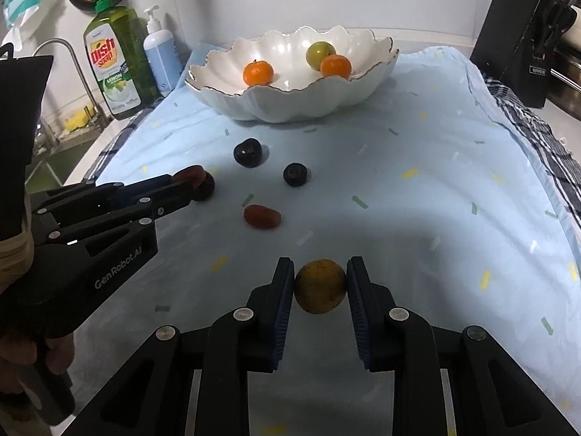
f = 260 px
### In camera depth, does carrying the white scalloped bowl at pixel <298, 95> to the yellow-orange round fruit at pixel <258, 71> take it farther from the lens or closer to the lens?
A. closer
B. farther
B

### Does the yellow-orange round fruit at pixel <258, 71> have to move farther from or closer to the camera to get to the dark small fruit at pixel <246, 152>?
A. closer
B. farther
A

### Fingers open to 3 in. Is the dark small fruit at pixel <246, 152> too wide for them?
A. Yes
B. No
B

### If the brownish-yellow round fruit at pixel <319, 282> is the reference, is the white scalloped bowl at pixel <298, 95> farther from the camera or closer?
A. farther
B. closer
A

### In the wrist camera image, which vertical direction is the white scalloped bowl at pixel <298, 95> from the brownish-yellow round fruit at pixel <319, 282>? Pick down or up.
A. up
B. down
A

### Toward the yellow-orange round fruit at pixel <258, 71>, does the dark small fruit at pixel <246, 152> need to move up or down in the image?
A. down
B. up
B

